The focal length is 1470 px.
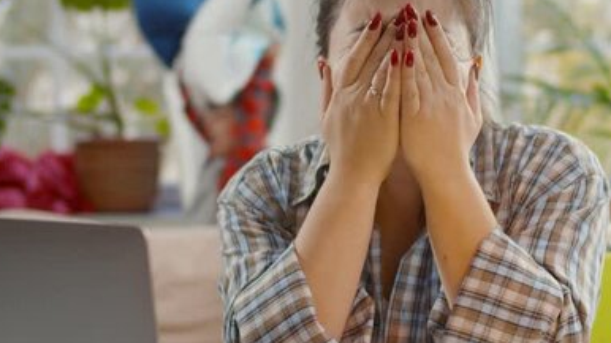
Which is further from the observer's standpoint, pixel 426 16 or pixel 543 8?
pixel 543 8

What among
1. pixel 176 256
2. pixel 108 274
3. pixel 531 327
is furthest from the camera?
pixel 176 256

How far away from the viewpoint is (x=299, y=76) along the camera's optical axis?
3641mm

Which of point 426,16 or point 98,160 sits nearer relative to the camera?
point 426,16

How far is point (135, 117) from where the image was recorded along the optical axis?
3.88 metres

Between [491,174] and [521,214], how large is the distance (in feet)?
0.26

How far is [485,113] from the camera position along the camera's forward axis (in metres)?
1.73

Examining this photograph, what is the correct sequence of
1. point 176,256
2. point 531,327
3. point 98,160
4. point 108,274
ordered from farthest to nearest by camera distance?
point 98,160
point 176,256
point 531,327
point 108,274

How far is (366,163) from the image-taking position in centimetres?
152

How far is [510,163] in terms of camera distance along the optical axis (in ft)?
5.36

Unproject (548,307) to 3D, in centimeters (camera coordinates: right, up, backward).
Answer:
(24, -13, -144)

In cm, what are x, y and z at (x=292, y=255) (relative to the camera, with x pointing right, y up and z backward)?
(-1, -8, -149)

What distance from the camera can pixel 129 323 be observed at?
101 cm

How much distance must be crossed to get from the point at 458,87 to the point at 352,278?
0.76 feet

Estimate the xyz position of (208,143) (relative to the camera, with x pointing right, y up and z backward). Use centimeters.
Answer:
(-22, 7, -338)

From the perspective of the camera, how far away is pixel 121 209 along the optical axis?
11.8ft

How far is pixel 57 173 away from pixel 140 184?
199 mm

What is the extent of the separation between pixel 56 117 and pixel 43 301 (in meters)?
2.67

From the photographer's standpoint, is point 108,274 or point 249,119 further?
point 249,119

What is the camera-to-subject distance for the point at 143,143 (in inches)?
140

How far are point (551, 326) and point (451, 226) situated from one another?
14cm

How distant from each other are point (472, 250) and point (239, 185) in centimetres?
30

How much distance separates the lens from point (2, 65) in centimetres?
388
